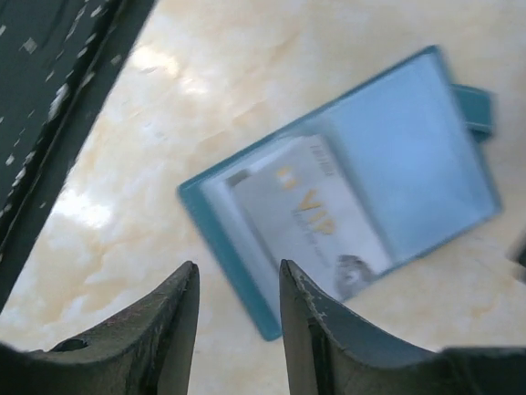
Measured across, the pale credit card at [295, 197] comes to 5.6 centimeters.
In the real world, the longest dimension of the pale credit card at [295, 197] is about 8.6 centimeters.
